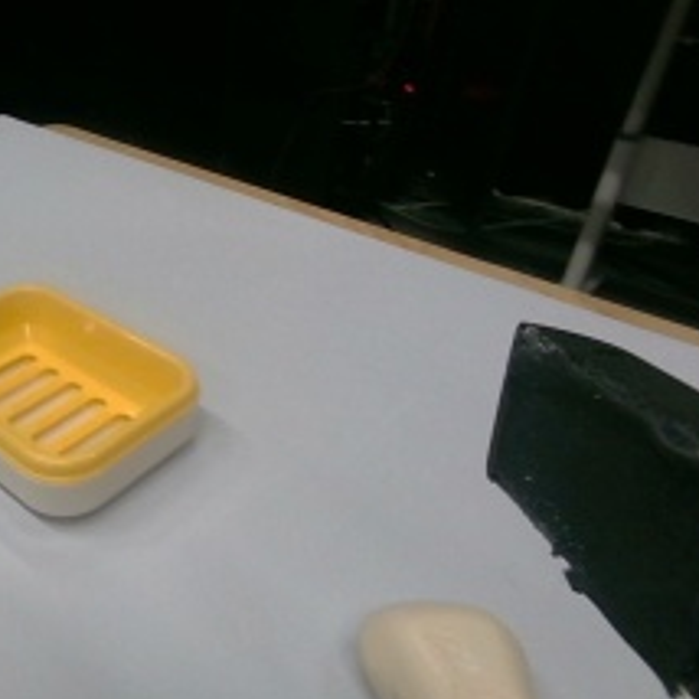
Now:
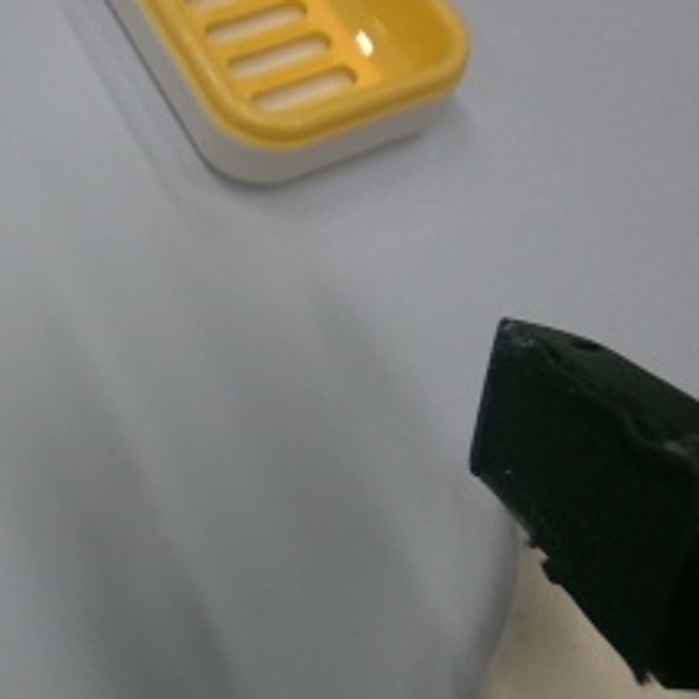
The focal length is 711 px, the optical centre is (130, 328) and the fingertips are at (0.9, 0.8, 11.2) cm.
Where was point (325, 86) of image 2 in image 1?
[109, 430]
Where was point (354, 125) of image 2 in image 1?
[138, 443]
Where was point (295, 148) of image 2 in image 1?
[99, 473]
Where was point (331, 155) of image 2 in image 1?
[130, 473]
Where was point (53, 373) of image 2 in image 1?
out of view
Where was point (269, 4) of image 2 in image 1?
[53, 391]
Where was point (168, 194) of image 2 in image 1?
[14, 548]
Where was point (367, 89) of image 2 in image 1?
[138, 418]
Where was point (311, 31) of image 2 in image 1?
[89, 399]
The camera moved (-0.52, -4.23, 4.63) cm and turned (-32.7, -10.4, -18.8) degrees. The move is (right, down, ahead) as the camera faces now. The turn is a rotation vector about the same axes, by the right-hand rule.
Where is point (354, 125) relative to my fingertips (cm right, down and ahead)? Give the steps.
Same point in image 1: (138, 443)
Lens distortion: small
Without the rotation = (138, 443) rotated by (32.7, 10.4, 18.8) degrees = (306, 44)
Parallax in y = 44 - 125 = -81 px
Pixels from centre = 44 - 328 = -284 px
Depth = (focal length × move down - pixels from centre × move ahead) / parallax = (711 × (-4.23) - (-284) × 4.63) / (-81) = (-3007.53 - (-1314.92)) / (-81) = -1692.61 / (-81) = 20.9 cm
Right of the camera = (x - centre x) × depth / focal length = (354 - 130) × 20.9 / 711 = 6.6 cm
Down from the camera = (y - centre y) × depth / focal length = (125 - 328) × 20.9 / 711 = -6.0 cm
Offset = (right, down, depth) - fingertips = (6.6, -6.0, 20.9) - (0.9, 0.8, 11.2) = (5.7, -6.8, 9.7) cm
Between the fingers? no
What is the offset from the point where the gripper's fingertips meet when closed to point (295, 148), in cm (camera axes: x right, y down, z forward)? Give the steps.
Same point in image 1: (99, 473)
Lens distortion: small
Without the rotation = (99, 473) rotated by (32.7, 10.4, 18.8) degrees = (255, 62)
Parallax in y = 62 - 148 = -86 px
Pixels from centre = 62 - 328 = -266 px
Depth = (focal length × move down - pixels from centre × move ahead) / parallax = (711 × (-4.23) - (-266) × 4.63) / (-86) = (-3007.53 - (-1231.58)) / (-86) = -1775.95 / (-86) = 20.7 cm
Right of the camera = (x - centre x) × depth / focal length = (295 - 130) × 20.7 / 711 = 4.8 cm
Down from the camera = (y - centre y) × depth / focal length = (148 - 328) × 20.7 / 711 = -5.2 cm
Offset = (right, down, depth) - fingertips = (4.8, -5.2, 20.7) - (0.9, 0.8, 11.2) = (3.9, -6.0, 9.5) cm
Between the fingers? no
